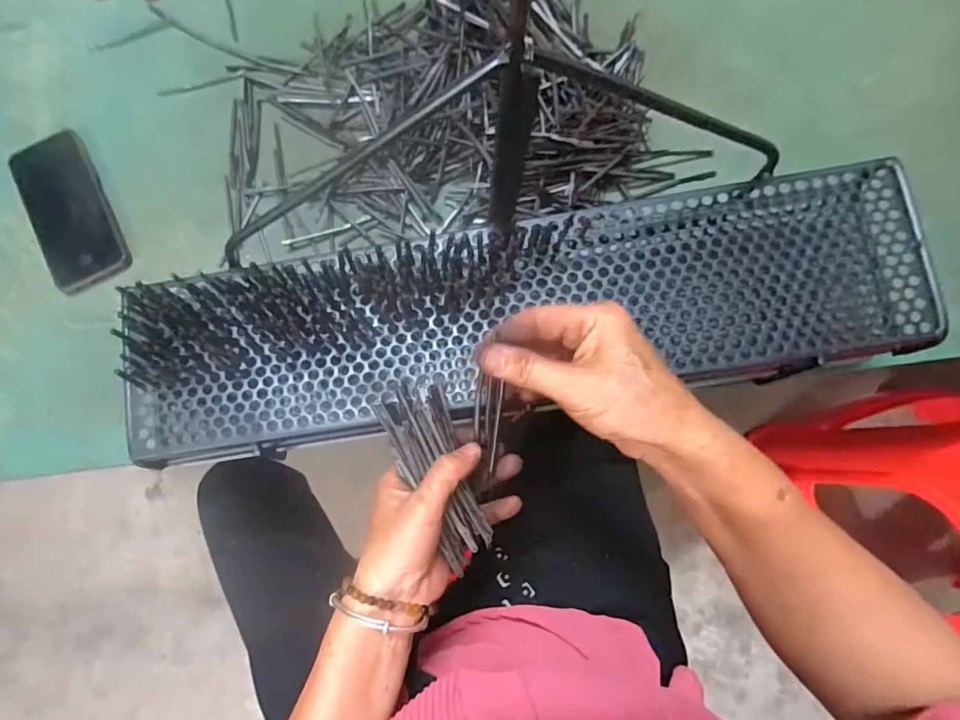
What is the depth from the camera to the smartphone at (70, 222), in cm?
48.9
